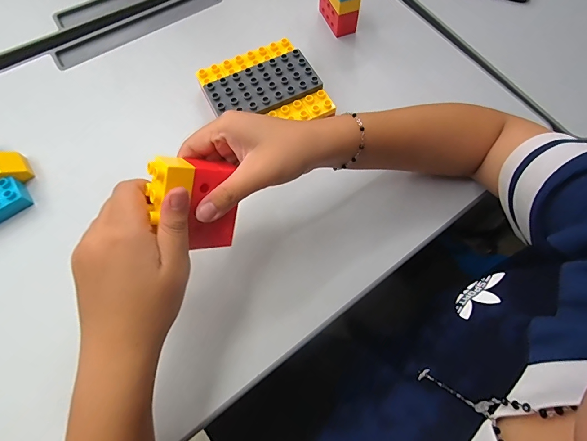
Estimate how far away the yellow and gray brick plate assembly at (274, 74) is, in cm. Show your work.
Endpoints: (196, 78), (320, 79)
Physical span ≈ 15.3 cm
Span in the image = √((320 - 196)² + (79 - 78)²) = 124 px
Focal length ≈ 350 px
Depth = focal length · physical span / span in the image = 350 · 15.3 / 124 = 43.2 cm
